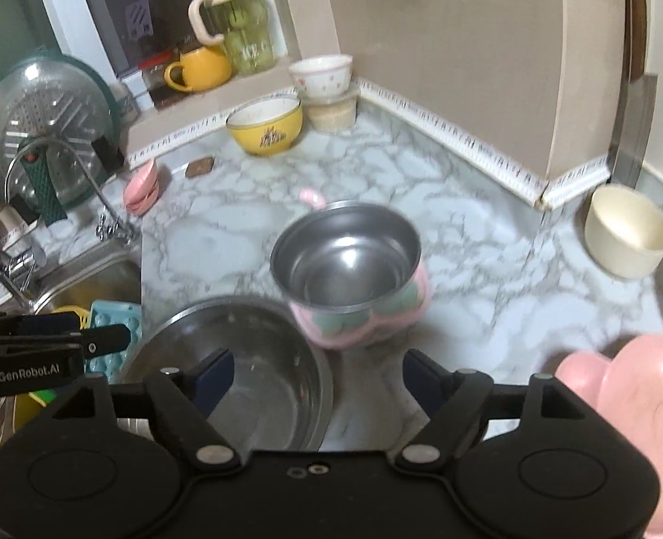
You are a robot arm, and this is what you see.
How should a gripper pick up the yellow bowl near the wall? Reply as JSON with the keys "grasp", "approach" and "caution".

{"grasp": "pinch the rim with one finger inside and one outside", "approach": "from above, on the side facing the open counter", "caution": "keep it level and avoid bumping the containers beside it"}

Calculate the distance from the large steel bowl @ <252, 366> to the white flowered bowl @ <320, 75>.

approximately 17.7 inches

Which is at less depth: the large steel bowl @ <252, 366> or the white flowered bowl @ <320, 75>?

the large steel bowl

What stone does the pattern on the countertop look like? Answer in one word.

Marble

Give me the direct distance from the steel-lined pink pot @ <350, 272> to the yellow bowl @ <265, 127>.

approximately 12.1 inches

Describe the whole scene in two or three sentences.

A black two-fingered gripper is held over a kitchen counter that has several bowls and containers on it, with metal bowls in the middle. A sink with a curved faucet is on the left, and a pitcher and a mug stand on a ledge by the window. Pink items sit at the right edge, and a cream-colored bowl is near the wall.

